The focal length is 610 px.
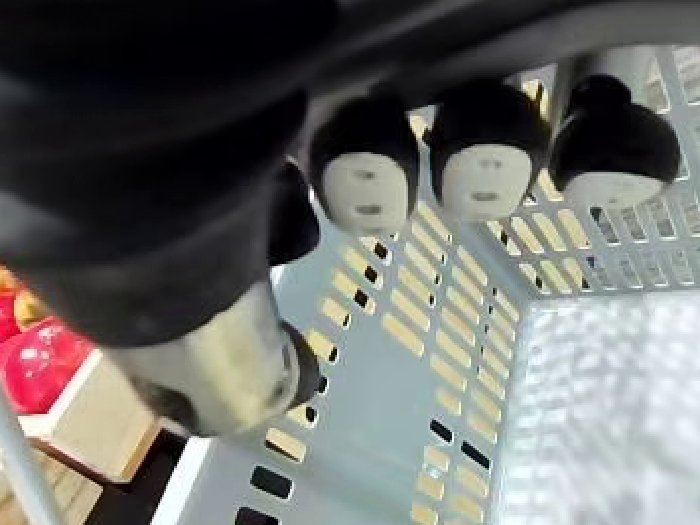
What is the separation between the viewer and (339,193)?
108mm

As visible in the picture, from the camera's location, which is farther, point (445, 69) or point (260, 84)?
point (445, 69)

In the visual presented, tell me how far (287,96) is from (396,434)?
23.9 centimetres

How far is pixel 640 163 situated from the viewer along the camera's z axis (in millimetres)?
107

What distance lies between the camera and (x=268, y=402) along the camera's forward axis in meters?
0.108

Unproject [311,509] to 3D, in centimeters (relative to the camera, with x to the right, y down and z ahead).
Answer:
(-1.4, 9.3, 23.4)

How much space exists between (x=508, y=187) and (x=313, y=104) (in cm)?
3.7

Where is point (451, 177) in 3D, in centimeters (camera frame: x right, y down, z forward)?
(1.8, -1.5, 10.6)

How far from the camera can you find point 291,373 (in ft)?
0.375

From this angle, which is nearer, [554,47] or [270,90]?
[270,90]

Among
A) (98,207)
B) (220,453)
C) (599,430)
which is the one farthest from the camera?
(599,430)

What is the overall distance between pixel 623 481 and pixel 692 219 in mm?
135

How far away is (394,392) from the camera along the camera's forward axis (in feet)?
0.940

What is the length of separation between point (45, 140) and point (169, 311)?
27 mm

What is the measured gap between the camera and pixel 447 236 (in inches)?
13.80

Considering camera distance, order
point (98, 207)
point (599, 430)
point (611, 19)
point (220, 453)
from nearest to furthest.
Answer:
point (98, 207) → point (611, 19) → point (220, 453) → point (599, 430)

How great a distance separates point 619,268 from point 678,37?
11.31 inches

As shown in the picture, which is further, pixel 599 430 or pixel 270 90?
pixel 599 430

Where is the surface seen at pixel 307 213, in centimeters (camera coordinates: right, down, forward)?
(-0.8, -0.9, 11.0)

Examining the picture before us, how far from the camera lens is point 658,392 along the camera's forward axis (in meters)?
0.322

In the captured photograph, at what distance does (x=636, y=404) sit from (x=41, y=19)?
1.117 ft

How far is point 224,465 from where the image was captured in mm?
207

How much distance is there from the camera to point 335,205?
11.1cm
